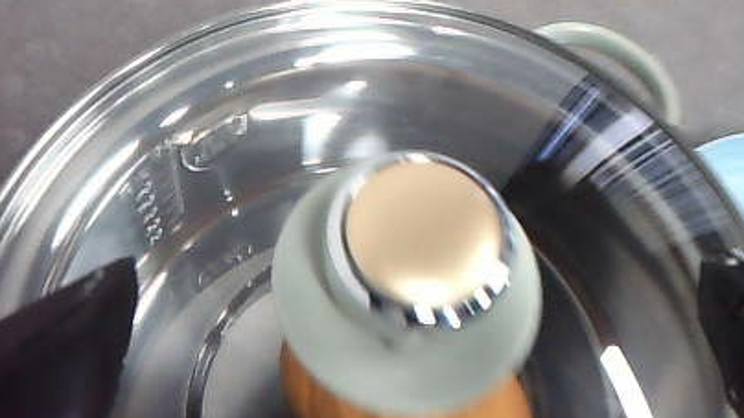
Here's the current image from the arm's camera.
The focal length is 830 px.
<question>For the next grasp on the lid located at (181,164), shift left or shift right?</question>
<answer>left</answer>
<question>Forward distance along the approach axis, fingertips to the lid located at (181,164)? Report lengths in millimeters. Digits only.</question>
<answer>146</answer>
